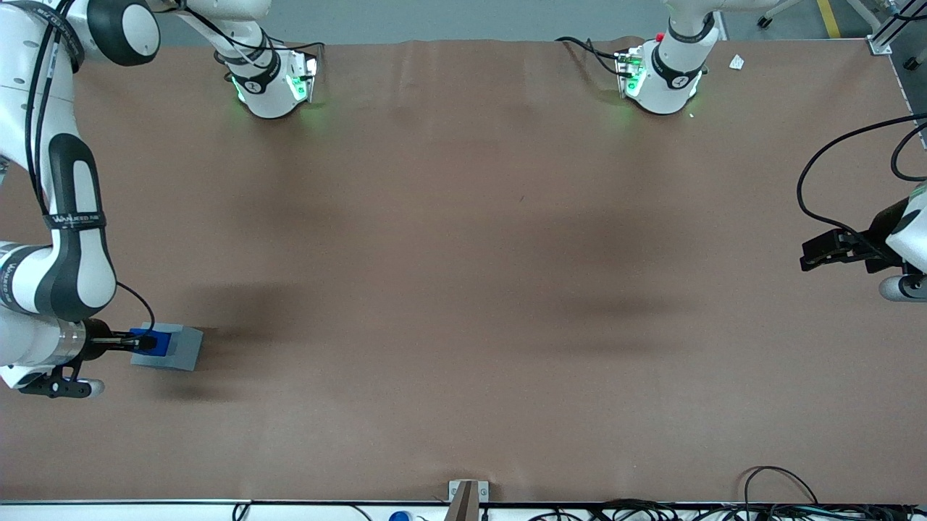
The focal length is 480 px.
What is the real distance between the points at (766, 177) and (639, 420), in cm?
70.1
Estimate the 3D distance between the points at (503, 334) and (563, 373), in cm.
15.4
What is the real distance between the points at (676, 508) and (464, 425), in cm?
44.8
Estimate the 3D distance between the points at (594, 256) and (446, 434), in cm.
52.9
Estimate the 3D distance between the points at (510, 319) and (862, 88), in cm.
116.5
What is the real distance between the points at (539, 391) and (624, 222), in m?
0.462
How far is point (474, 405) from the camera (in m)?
1.025
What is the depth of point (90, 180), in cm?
67.4
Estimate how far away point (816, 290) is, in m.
1.097
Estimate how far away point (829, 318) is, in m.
1.071
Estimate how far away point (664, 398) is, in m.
1.015
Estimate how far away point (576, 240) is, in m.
1.155
